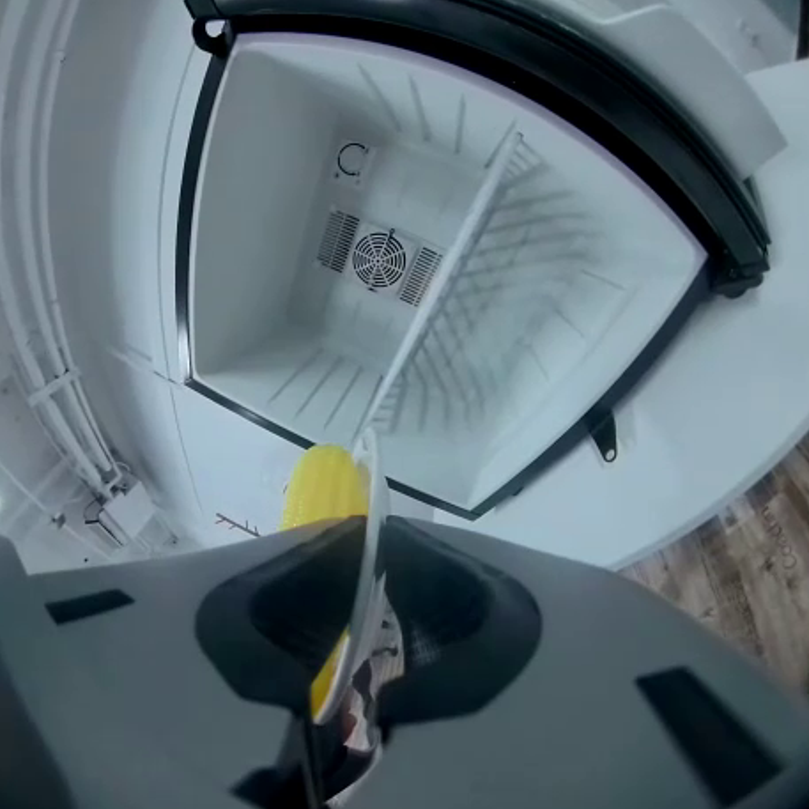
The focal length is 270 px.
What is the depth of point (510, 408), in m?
0.338
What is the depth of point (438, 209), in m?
0.330
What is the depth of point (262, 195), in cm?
25.9
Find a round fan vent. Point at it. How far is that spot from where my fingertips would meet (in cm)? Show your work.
Where the fingertips would meet: at (358, 512), depth ≈ 10.7 cm
Round fan vent: at (379, 255), depth ≈ 37.2 cm
Ahead = object depth − fingertip depth = 37.2 − 10.7 = 26.5 cm
Right of the fingertips ≈ 1.3 cm
Down from the fingertips ≈ -24.5 cm
Total distance = √(ahead² + right² + down²) = √(26.5² + 1.3² + (-24.5)²) = 36.1 cm
